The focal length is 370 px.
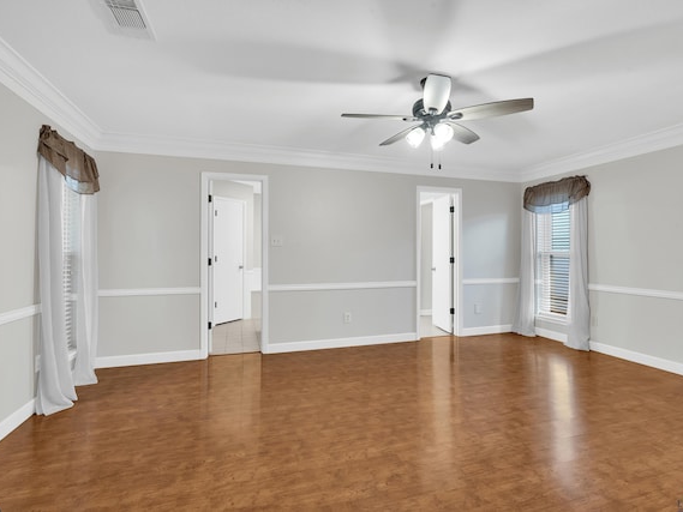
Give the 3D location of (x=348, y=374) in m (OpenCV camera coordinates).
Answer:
(0.08, 1.20, 3.75)

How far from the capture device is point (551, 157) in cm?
475

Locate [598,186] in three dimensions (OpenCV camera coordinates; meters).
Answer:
(3.12, -0.84, 4.46)

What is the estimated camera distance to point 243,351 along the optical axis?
457 cm

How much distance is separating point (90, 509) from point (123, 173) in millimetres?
3222

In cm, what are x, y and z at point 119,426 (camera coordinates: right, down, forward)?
(-158, 121, 269)

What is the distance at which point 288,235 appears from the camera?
15.0 feet

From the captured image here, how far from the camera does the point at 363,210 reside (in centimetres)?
487

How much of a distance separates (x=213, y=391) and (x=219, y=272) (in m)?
2.88

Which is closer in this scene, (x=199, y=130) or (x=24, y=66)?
(x=24, y=66)

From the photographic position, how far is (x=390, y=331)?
4.99 m

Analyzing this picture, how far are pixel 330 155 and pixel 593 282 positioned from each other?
361cm

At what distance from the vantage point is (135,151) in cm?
403

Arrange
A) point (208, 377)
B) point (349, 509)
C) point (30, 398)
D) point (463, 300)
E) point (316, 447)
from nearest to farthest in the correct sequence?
point (349, 509) < point (316, 447) < point (30, 398) < point (208, 377) < point (463, 300)

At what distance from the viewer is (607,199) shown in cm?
435

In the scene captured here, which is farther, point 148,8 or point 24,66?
point 24,66

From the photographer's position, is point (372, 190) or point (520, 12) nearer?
point (520, 12)

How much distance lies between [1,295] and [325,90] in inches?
102

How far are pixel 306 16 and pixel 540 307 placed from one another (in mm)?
4958

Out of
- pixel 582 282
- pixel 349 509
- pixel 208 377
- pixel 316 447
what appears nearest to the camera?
pixel 349 509

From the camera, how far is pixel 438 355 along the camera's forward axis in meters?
4.39

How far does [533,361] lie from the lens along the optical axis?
4.09 meters

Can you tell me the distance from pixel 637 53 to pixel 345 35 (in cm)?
181
